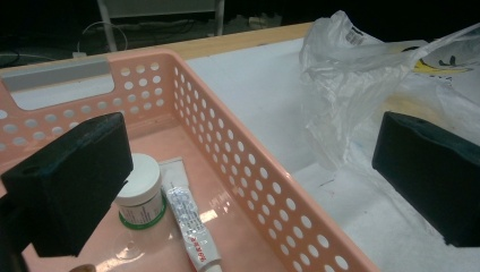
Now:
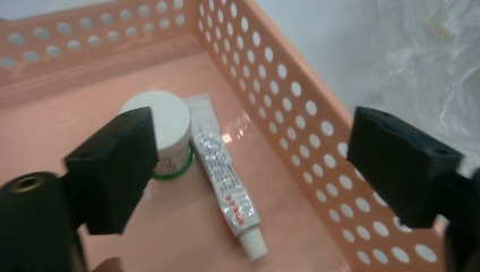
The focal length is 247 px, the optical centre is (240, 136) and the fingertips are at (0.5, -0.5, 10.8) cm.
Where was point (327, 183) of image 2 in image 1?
[286, 235]
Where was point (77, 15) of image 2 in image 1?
[79, 103]
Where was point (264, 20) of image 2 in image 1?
[215, 100]
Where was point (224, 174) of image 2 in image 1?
[190, 220]
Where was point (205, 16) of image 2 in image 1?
[178, 99]
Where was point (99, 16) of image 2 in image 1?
[96, 103]
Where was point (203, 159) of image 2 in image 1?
[173, 208]
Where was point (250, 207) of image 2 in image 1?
[212, 246]
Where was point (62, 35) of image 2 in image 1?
[66, 118]
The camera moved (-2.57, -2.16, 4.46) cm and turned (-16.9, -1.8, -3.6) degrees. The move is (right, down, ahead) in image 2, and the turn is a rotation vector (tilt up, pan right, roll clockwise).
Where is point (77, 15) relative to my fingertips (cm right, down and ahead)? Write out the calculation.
Match in image 1: (79, 103)
Lens distortion: small
Corrected for the turn = (79, 103) rotated by (16.9, 1.8, 3.6) degrees = (80, 14)
Parallax in x = 80 - 77 = 3 px, too small to triangulate
Depth ~ 17.7 cm
Right of the camera ~ -11.8 cm
Down from the camera ~ -8.8 cm
Offset = (right, down, depth) - fingertips = (-11.8, -8.8, 17.7) - (0.5, -0.5, 10.8) = (-12.3, -8.3, 6.9) cm
Is that point where the fingertips would close? no
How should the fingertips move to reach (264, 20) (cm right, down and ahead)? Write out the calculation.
Match in image 1: (215, 100)
Lens distortion: small
Corrected for the turn = (215, 100) rotated by (16.9, 1.8, 3.6) degrees = (226, 19)
Parallax in x = 226 - 264 = -38 px
Pixels from centre = 226 - 240 = -14 px
Depth = (focal length * move right - pixels from centre * move ahead) / parallax = (247 * (-2.57) - (-14) * 4.46) / (-38) = (-634.79 - (-62.44)) / (-38) = -572.35 / (-38) = 15.1 cm
Right of the camera = (x - centre x) * depth / focal length = (264 - 240) * 15.1 / 247 = 1.5 cm
Down from the camera = (y - centre y) * depth / focal length = (20 - 136) * 15.1 / 247 = -7.1 cm
Offset = (right, down, depth) - fingertips = (1.5, -7.1, 15.1) - (0.5, -0.5, 10.8) = (1.0, -6.6, 4.3) cm
Is that point where the fingertips would close? no
